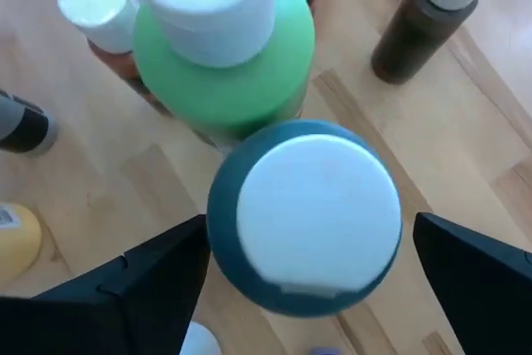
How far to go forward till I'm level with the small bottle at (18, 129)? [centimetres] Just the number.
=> 8.6
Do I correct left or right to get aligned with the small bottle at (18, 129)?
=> left
